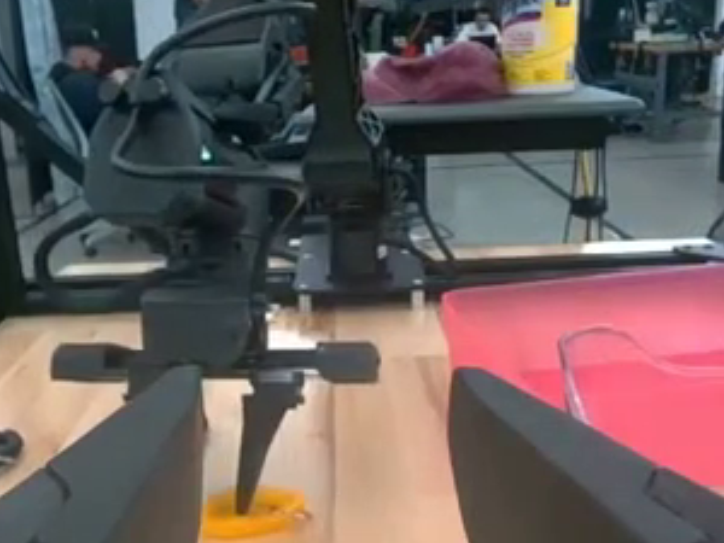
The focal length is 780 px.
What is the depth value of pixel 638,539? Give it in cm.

6.7 centimeters

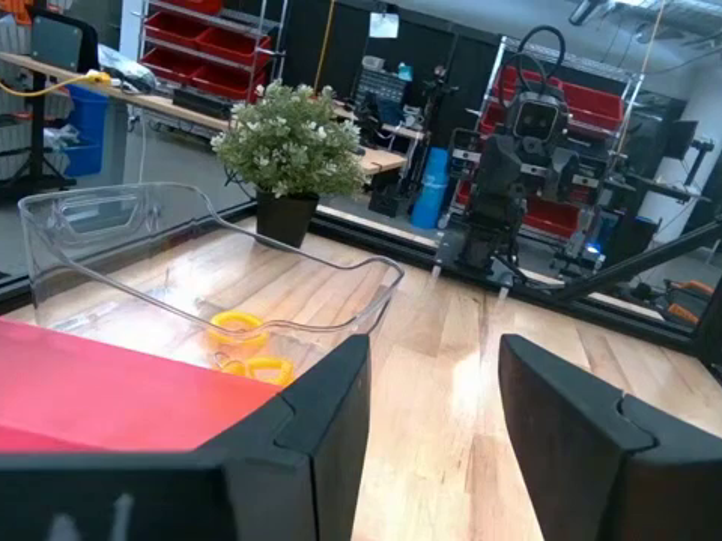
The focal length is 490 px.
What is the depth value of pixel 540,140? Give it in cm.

56.2 centimeters

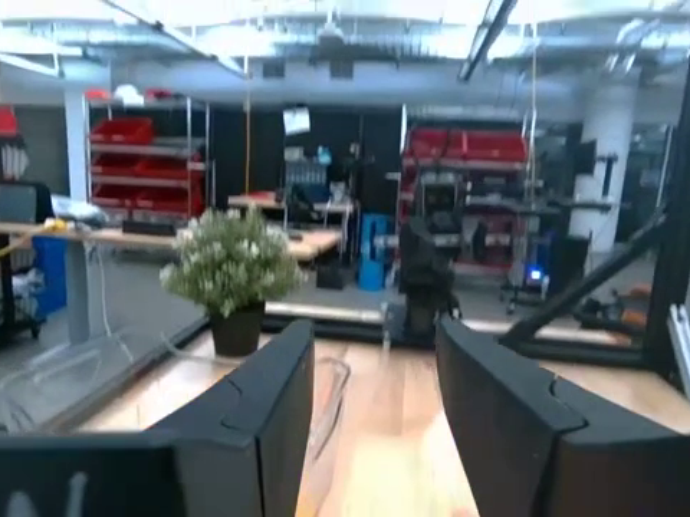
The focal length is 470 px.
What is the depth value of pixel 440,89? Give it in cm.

416.1 centimeters

